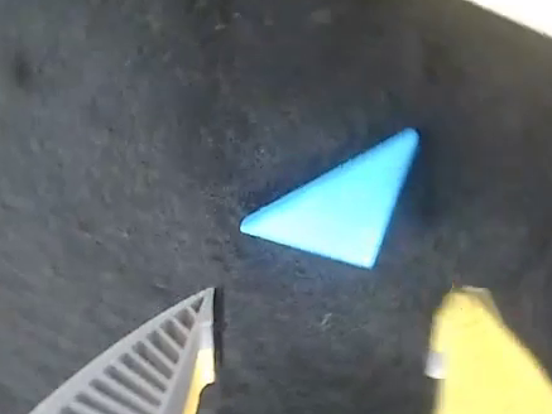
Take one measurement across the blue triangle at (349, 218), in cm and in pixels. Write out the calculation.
Real size ≈ 2.6 cm
Opposite edges: (325, 173), (374, 264)
Size in pixels = √((374 - 325)² + (264 - 173)²) = 103 px
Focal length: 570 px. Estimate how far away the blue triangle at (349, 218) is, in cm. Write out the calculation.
Depth = focal length × real size / size in pixels = 570 × 2.6 / 103 = 14.4 cm
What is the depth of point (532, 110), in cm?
12.8
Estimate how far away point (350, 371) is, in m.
0.161
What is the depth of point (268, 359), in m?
0.165
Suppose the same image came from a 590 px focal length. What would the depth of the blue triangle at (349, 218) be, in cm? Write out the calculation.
Depth = focal length × real size / size in pixels = 590 × 2.6 / 103 = 14.9 cm
